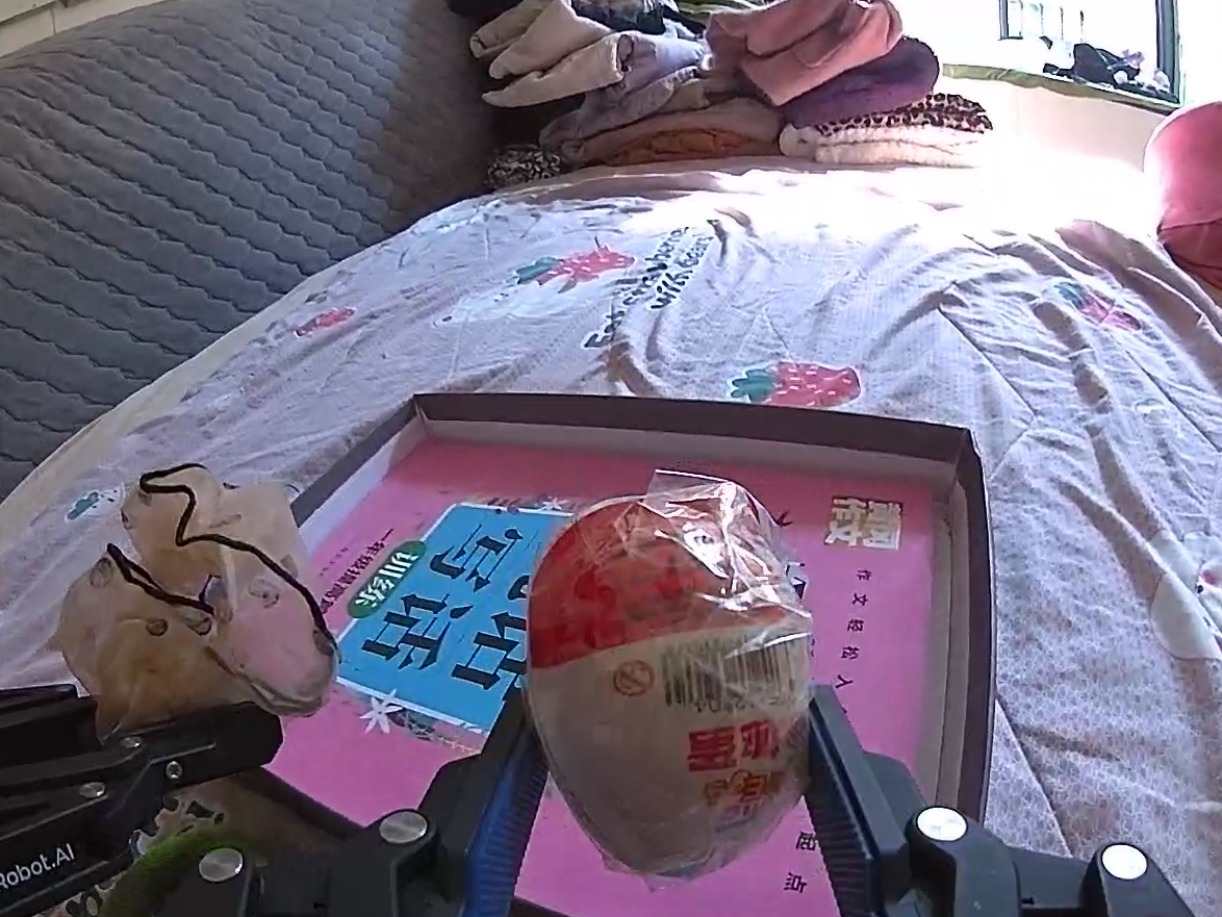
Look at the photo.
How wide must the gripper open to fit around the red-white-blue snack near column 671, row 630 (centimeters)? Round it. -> 5 centimeters
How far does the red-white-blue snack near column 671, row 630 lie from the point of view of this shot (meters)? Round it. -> 0.10 meters
